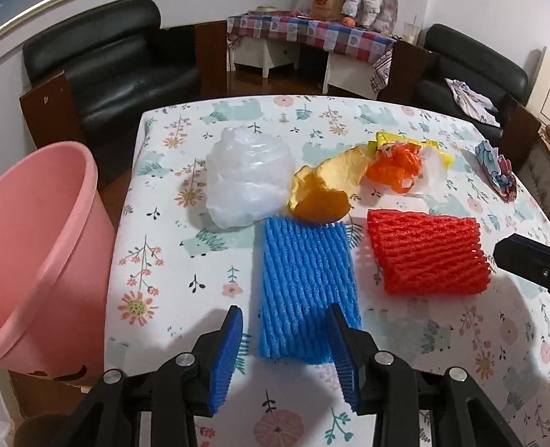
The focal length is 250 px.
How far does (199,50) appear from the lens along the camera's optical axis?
0.872 meters

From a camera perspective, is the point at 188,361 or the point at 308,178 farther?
the point at 308,178

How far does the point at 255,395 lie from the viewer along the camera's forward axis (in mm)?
101

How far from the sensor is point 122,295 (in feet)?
0.398

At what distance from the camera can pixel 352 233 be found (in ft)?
0.559

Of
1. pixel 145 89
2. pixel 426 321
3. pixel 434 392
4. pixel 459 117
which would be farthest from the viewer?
pixel 459 117

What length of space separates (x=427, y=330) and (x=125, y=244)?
0.649ft

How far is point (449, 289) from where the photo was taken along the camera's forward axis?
0.128m

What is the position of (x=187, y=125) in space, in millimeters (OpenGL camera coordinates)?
(-95, 107, -249)

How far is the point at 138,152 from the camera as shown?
0.774 ft

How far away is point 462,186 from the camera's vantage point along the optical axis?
224 mm

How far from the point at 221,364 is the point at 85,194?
13.9 cm

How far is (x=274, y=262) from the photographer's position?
0.468ft

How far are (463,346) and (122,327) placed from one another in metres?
0.204

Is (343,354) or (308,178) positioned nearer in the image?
(343,354)

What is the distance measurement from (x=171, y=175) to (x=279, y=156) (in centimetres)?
9.9

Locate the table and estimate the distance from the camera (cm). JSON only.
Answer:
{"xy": [164, 257], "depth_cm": 14.8}

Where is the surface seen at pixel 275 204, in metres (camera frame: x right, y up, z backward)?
(0.000, 0.012, -0.155)
